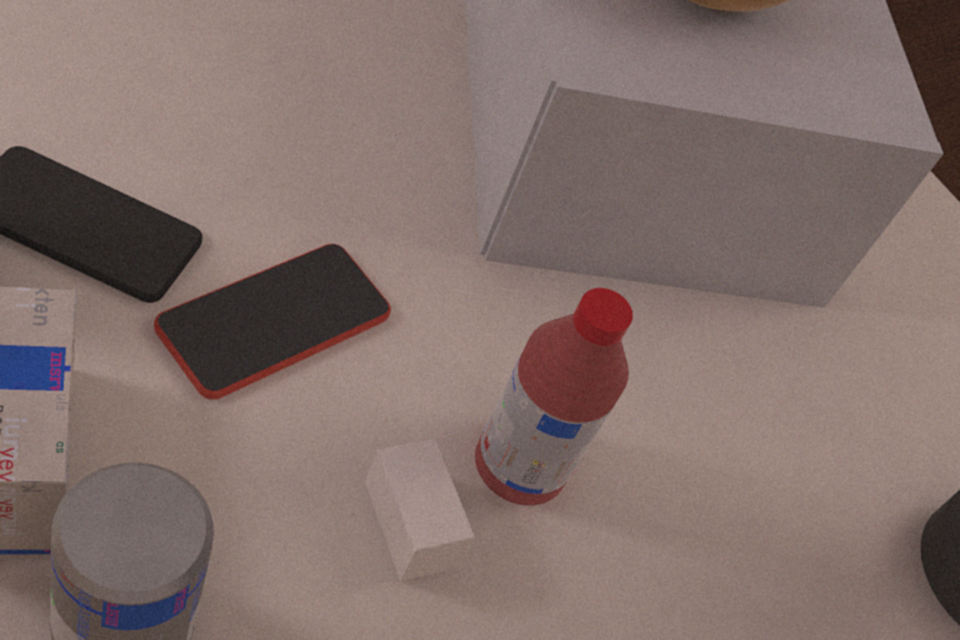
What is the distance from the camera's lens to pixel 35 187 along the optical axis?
2.734ft

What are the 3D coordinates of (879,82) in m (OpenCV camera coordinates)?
(0.273, -0.162, 0.875)

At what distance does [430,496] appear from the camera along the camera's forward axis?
0.735m

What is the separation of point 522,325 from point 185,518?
0.334 m

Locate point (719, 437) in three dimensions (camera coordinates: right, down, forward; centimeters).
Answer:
(16.3, 8.0, 86.9)

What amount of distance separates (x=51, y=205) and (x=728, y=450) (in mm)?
475

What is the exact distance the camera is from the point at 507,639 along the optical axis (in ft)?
2.417

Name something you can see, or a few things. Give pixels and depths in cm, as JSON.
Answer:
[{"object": "bottle", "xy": [556, 400], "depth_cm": 70.9}, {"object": "can", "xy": [129, 556], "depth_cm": 59.0}]

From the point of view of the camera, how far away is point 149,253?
2.708ft

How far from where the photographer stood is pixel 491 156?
91.6 centimetres

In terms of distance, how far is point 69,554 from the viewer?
0.583 m

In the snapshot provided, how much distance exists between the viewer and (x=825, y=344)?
949mm

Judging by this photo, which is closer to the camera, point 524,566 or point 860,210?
point 524,566

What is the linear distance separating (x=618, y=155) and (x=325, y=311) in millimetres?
216

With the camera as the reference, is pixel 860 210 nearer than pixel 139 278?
No

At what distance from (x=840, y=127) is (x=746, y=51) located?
0.268ft

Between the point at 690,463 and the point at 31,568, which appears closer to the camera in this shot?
the point at 31,568

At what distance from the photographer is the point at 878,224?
89.8 cm
